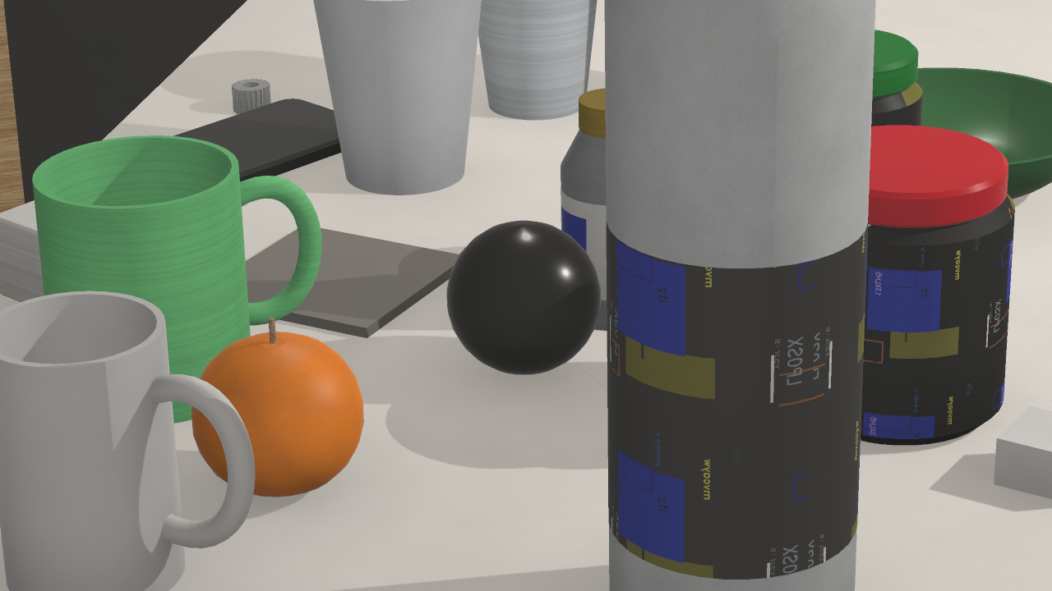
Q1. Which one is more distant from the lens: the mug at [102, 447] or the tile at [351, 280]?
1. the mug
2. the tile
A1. 2

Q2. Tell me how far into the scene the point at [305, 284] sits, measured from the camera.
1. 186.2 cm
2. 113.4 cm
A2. 2

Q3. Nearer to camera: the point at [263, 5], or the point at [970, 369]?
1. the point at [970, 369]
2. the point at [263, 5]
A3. 1

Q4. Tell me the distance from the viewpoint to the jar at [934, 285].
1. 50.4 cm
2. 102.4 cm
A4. 2

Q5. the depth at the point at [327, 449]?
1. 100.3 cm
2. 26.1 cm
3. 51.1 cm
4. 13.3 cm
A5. 1

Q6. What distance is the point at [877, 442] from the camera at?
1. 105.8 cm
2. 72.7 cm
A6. 1

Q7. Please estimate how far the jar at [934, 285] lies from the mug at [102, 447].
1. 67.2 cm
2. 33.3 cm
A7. 2

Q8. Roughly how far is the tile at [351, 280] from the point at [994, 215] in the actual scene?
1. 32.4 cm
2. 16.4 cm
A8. 1

